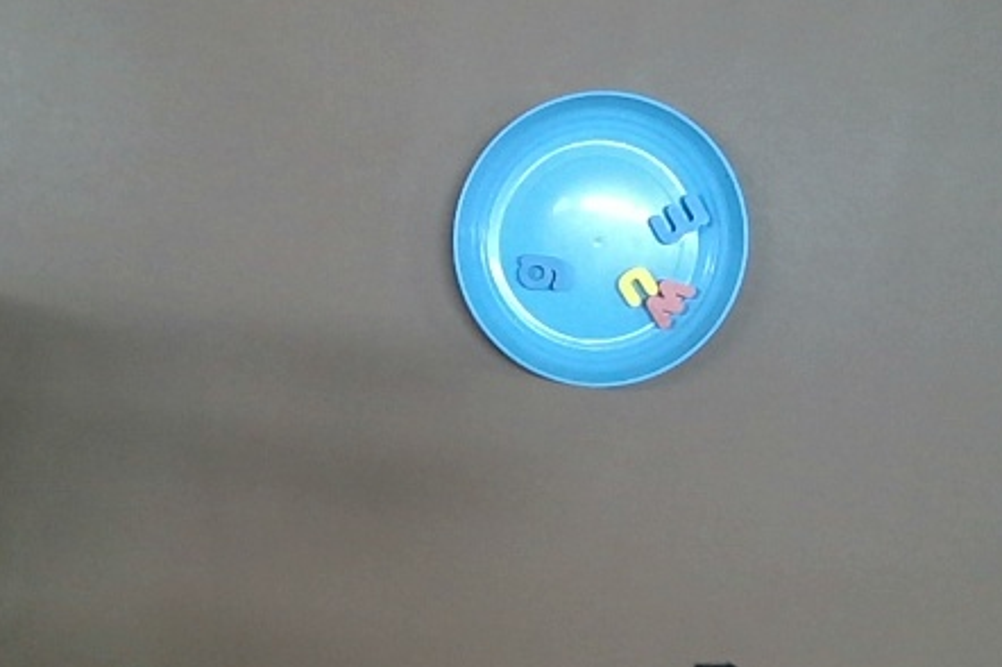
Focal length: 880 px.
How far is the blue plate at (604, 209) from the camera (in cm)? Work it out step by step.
Physical size ~ 19.6 cm
Edges: (600, 94), (600, 386)
Size in pixels = 386 - 94 = 292 px
Distance = focal length * physical size / size in pixels = 880 * 19.6 / 292 = 59.1 cm
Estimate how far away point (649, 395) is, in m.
0.625
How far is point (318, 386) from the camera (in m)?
0.634
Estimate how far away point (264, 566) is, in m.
0.651
